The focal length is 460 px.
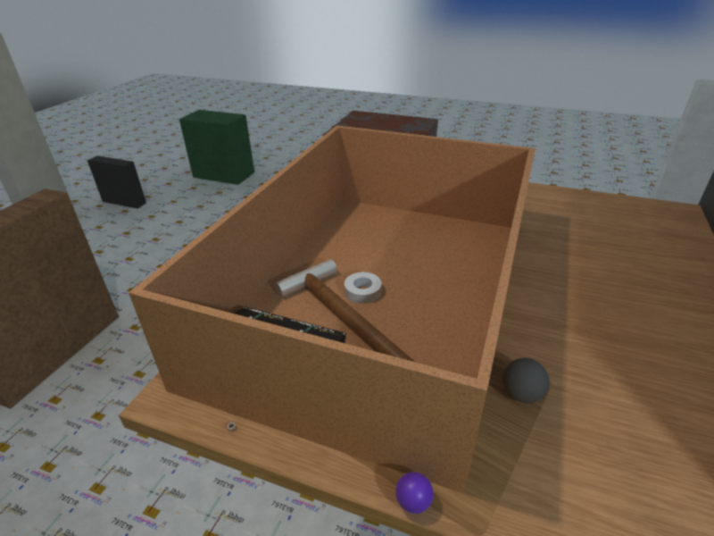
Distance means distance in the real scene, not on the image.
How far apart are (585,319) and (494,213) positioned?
30.1cm

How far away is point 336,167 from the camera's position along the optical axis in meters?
0.996

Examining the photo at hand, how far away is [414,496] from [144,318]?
36.0 centimetres

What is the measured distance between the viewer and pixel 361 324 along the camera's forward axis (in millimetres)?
688

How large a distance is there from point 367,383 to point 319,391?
0.211ft

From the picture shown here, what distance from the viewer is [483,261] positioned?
85.7 cm

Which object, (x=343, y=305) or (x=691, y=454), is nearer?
(x=691, y=454)

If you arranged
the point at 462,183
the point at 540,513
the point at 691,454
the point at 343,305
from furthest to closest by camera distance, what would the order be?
the point at 462,183, the point at 343,305, the point at 691,454, the point at 540,513

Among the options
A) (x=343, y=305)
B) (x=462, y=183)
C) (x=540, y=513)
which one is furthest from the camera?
(x=462, y=183)

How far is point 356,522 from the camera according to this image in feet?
4.413

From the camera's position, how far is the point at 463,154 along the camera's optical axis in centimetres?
90.4

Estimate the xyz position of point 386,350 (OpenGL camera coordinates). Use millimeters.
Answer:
(40, -115, -647)

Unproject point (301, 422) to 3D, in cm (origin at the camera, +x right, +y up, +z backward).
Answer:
(-6.6, -18.2, -54.6)

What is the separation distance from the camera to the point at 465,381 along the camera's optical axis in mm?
415

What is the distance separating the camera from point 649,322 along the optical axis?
72.2 centimetres

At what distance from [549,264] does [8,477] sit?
5.647 feet

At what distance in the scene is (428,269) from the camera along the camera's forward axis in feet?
2.754

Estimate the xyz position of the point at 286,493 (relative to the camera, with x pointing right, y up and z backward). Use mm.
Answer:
(-214, -687, -1418)

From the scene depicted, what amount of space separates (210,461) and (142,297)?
1.176 m

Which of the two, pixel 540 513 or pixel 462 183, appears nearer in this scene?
pixel 540 513

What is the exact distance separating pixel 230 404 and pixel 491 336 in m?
0.332

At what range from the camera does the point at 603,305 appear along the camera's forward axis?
2.476ft
